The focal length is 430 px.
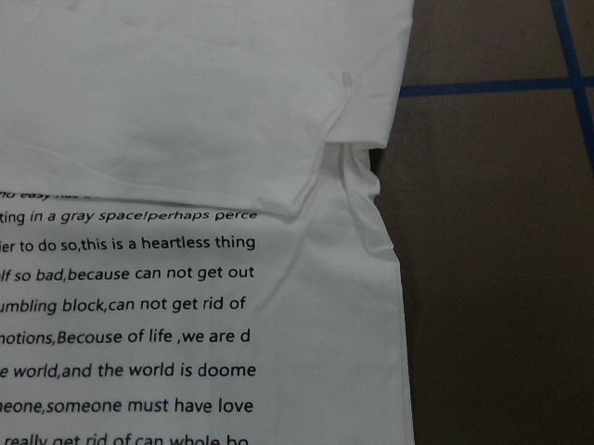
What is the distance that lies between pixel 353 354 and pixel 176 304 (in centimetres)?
12.6

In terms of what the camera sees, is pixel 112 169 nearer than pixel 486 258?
No

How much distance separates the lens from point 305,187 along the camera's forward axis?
12.69 inches

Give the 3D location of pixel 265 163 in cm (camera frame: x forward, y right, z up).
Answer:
(33.1, -2.5, 4.4)

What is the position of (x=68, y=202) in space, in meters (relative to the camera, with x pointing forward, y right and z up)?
(0.327, -0.175, 0.014)

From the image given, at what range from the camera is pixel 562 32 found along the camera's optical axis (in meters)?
0.354

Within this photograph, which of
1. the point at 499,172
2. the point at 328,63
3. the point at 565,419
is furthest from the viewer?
the point at 328,63

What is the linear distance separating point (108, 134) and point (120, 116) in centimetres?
1.9

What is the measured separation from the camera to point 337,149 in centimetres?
32.5

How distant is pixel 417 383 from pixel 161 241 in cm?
20.2

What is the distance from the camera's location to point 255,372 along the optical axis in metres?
0.285

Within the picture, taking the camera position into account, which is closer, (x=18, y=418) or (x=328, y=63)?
(x=18, y=418)

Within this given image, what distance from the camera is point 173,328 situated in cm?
29.5

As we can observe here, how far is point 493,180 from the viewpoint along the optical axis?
318mm

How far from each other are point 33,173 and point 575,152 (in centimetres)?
41.5

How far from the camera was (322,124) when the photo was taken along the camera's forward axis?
326mm

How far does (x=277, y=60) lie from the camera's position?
14.01 inches

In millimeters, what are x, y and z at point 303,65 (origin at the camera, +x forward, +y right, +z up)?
(351, 5, 128)

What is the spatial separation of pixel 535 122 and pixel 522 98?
23mm

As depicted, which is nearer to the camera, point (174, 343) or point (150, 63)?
point (174, 343)

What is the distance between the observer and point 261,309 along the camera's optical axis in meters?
0.297

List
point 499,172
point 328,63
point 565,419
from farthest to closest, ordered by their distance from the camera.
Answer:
point 328,63, point 499,172, point 565,419

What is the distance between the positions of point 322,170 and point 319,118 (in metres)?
0.041
